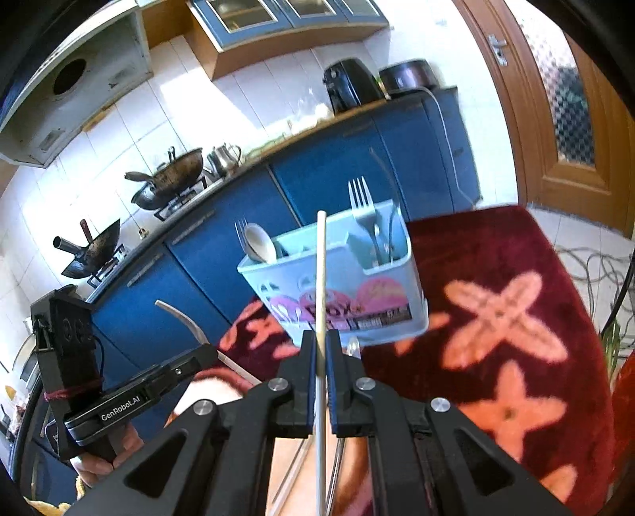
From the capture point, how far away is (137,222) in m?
0.904

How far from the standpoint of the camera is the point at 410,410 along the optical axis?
6.7cm

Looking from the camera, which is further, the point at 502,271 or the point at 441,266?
the point at 441,266

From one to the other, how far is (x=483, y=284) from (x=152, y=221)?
48.65 inches

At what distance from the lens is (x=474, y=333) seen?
0.706 ft

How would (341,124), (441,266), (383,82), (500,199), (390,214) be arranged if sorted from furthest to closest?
(500,199) > (383,82) > (341,124) > (441,266) > (390,214)

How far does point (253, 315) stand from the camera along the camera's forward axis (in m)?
0.456

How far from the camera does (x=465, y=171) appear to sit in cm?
116.3

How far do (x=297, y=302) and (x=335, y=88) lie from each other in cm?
113.8

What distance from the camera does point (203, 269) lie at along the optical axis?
0.670 metres

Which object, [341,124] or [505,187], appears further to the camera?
[505,187]

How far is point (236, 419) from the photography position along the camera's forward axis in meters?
0.061

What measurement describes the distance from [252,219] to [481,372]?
68.3cm

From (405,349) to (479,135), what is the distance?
4.914ft

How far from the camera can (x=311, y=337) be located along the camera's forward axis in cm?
11.3

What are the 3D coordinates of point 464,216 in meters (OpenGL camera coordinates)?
(0.273, 0.111, -0.385)

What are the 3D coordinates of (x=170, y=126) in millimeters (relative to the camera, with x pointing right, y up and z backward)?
(-704, 709, -839)

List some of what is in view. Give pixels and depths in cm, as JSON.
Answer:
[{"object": "light blue utensil holder", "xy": [337, 293], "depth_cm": 24.6}, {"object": "red flowered cloth", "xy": [516, 317], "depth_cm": 19.8}]
